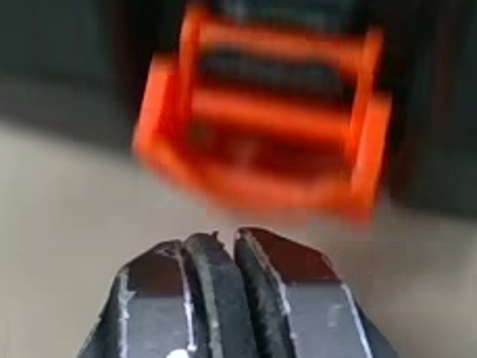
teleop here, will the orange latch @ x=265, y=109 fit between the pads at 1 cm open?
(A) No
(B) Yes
A
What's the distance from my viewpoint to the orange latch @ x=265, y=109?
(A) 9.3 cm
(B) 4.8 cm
A
